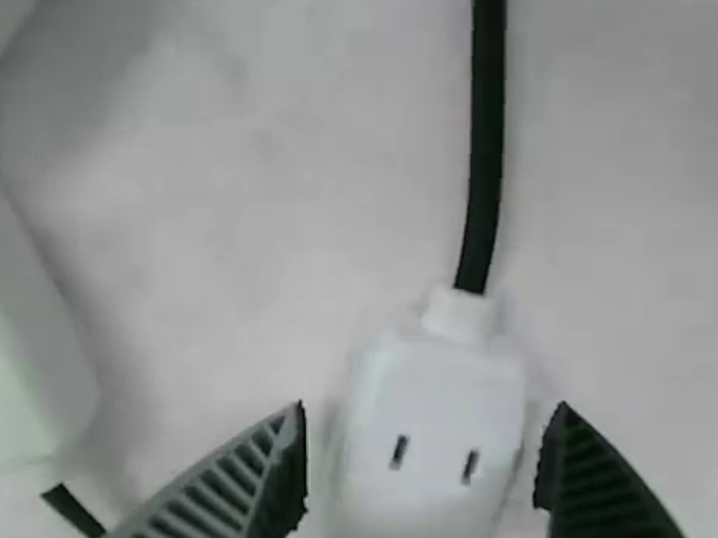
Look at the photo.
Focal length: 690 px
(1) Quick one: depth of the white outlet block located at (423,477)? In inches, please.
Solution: Looking through the camera, the white outlet block located at (423,477) is about 4.8 inches away.
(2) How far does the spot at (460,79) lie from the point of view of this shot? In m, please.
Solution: The distance from the camera to the spot at (460,79) is 0.117 metres.
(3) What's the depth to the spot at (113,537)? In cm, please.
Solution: In camera coordinates, the spot at (113,537) has a depth of 9.1 centimetres.
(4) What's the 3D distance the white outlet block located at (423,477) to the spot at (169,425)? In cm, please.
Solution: The real-world distance between the white outlet block located at (423,477) and the spot at (169,425) is approximately 5.3 centimetres.
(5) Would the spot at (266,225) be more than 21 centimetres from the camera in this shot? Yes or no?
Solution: no
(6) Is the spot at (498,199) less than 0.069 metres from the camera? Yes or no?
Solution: no
